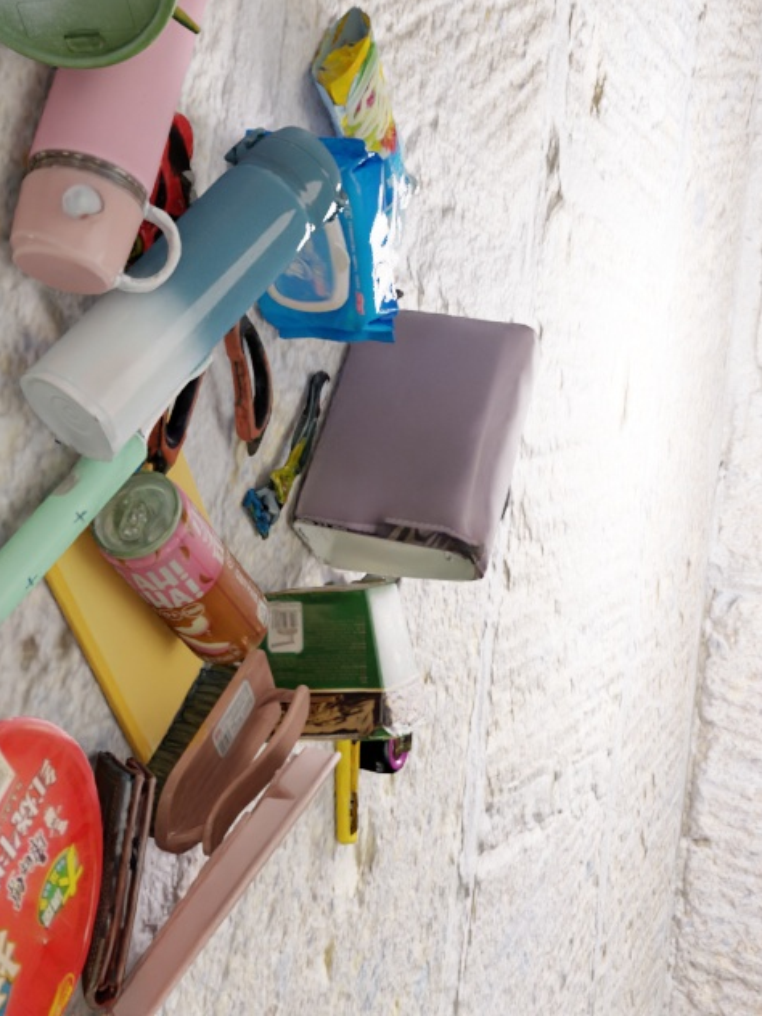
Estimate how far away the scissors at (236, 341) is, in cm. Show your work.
Edges: (173, 166), (163, 471)
Physical span across the view ≈ 18.8 cm
Span in the image = √((173 − 163)² + (471 − 166)²) = 305 px
Focal length ≈ 1480 px
Depth = focal length × physical span ÷ span in the image = 1480 × 18.8 ÷ 305 = 91.2 cm
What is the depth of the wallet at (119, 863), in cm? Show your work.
Edges: (118, 757), (106, 1007)
Physical span across the view ≈ 14.0 cm
Span in the image = √((118 − 106)² + (1007 − 757)²) = 250 px
Depth = focal length × physical span ÷ span in the image = 1480 × 14.0 ÷ 250 = 82.9 cm
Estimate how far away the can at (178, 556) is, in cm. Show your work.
Edges: (116, 492), (248, 653)
Physical span across the view ≈ 12.2 cm
Span in the image = √((248 − 116)² + (653 − 492)²) = 208 px
Depth = focal length × physical span ÷ span in the image = 1480 × 12.2 ÷ 208 = 86.8 cm
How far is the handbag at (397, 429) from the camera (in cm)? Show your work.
Edges: (440, 313), (387, 578)
Physical span across the view ≈ 20.5 cm
Span in the image = √((440 − 387)² + (578 − 313)²) = 270 px
Depth = focal length × physical span ÷ span in the image = 1480 × 20.5 ÷ 270 = 112.4 cm
